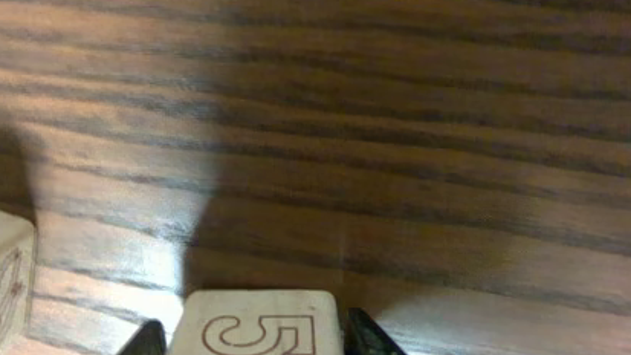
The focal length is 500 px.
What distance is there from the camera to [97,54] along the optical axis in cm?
9.1

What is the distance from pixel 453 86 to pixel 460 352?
0.05m

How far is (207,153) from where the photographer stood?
0.312 ft

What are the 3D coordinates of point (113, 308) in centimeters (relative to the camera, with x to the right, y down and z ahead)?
(-4.5, 2.9, 10.5)

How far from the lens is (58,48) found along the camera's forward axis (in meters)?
0.09

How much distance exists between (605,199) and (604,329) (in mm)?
26

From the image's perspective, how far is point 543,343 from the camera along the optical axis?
4.02 inches

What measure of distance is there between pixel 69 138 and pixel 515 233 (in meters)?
0.09

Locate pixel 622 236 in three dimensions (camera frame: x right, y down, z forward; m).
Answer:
(0.054, 0.010, 0.096)

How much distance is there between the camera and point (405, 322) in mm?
103

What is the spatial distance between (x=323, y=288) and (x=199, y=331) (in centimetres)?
2.7

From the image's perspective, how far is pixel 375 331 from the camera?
85 millimetres

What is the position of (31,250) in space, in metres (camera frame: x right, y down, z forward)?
(-0.062, 0.016, 0.101)

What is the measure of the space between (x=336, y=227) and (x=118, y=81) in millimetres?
51

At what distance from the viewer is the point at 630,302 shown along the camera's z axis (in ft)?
0.33

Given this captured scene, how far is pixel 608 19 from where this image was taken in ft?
0.28

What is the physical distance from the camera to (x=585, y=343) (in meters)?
0.10

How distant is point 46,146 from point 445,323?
88 mm
